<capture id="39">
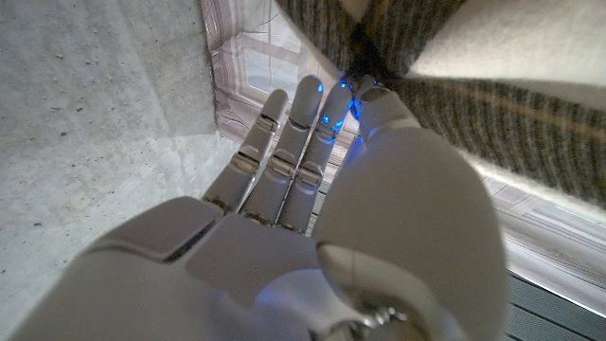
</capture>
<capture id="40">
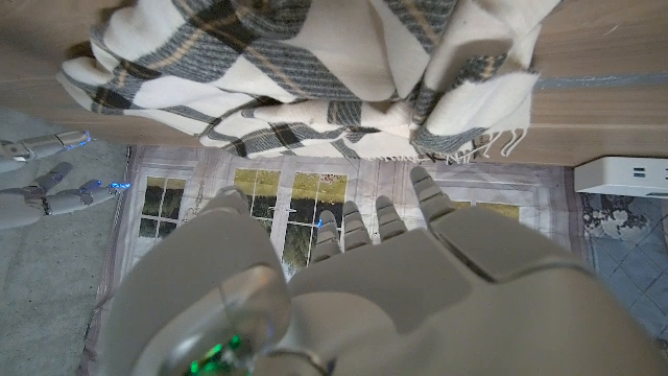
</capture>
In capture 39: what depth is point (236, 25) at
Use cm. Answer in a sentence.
The camera is 57.6 centimeters from point (236, 25).
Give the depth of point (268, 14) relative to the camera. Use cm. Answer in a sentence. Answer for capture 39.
Its depth is about 52.2 centimeters.
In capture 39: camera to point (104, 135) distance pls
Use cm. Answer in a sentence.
I'd say 50.9 centimeters.
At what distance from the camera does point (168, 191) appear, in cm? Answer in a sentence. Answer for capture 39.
I'd estimate 77.0 centimeters.
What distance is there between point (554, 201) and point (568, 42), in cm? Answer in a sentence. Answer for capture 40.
They're about 38.0 centimeters apart.
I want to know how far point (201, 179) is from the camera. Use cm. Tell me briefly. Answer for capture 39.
Close to 93.0 centimeters.
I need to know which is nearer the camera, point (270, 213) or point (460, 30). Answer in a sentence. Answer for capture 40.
Point (460, 30) is nearer the lens.
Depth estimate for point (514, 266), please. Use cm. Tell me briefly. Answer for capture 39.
Maybe 67.4 centimeters.
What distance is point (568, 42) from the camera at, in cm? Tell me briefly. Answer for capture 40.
Depth: 18.5 centimeters.
